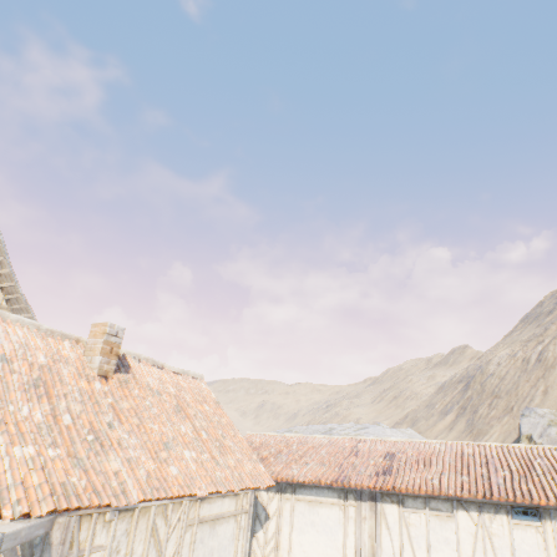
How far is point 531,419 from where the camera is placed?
70.6 ft

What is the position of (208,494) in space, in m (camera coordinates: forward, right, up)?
(8.62, -1.46, -4.64)

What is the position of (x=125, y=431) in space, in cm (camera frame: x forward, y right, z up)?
(806, -297, -303)

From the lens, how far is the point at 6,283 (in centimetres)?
1358

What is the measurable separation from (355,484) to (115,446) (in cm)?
735

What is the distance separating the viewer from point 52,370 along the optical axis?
8.00 metres

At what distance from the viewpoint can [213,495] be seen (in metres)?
8.84

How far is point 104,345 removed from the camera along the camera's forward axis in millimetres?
9280

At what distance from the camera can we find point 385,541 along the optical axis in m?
11.5

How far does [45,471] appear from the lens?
236 inches

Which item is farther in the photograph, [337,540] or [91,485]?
[337,540]

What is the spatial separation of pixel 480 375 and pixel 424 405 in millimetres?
14558

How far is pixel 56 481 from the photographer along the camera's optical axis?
5.93 m

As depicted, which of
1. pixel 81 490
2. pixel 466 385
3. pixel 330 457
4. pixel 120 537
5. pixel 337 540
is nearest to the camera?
pixel 81 490

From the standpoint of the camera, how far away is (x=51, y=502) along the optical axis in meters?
5.59

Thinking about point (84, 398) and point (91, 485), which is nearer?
point (91, 485)

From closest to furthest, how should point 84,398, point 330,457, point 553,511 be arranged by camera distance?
point 84,398 < point 553,511 < point 330,457

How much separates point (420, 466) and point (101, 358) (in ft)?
32.8

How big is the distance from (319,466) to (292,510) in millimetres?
1596

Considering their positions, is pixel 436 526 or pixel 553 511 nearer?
pixel 553 511

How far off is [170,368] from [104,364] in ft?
10.5

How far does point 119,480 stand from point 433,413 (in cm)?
6615

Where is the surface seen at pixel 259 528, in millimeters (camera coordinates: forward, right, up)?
(13219, -567, -8363)
